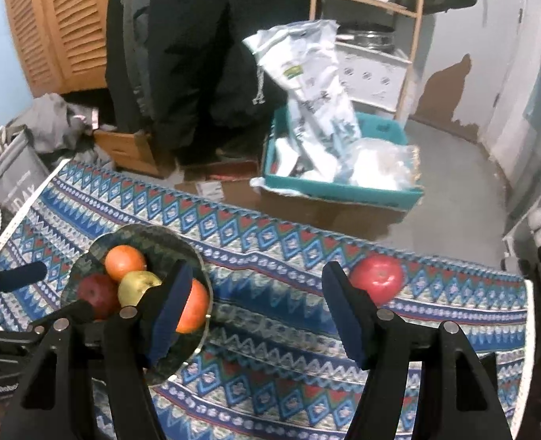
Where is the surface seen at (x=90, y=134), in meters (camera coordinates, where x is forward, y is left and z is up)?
(0.767, 0.749, 0.347)

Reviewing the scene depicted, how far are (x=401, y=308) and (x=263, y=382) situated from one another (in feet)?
0.728

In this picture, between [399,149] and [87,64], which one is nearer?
[399,149]

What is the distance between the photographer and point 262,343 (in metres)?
0.270

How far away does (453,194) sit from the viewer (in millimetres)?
954

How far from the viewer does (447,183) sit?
0.997 metres

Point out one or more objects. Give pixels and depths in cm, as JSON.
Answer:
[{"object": "plate", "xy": [155, 234], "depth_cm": 34.3}, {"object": "red apple", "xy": [377, 274], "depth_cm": 27.8}]

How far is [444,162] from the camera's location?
1092mm

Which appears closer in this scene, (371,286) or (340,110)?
(371,286)

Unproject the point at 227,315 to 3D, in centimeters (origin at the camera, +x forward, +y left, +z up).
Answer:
(28.0, 5.1, -11.8)

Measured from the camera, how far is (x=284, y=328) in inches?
11.30

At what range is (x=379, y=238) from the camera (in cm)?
81.2

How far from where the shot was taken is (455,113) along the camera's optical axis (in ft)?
3.845

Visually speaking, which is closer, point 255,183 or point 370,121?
point 255,183

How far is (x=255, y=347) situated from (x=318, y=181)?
319 millimetres

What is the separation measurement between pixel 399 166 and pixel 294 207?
0.250 m

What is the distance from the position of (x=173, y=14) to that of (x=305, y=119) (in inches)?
14.02

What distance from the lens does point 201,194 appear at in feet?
2.284
